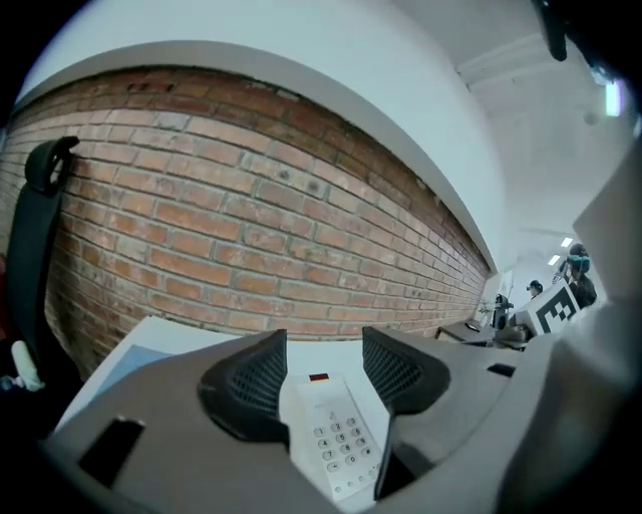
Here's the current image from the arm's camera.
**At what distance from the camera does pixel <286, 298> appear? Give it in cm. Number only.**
42.0

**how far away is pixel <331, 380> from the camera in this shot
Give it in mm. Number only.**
321

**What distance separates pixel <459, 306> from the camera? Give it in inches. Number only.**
41.0

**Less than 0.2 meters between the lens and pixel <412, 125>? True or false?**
false

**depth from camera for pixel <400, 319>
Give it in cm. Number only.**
65.8

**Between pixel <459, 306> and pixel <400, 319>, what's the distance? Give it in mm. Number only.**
939

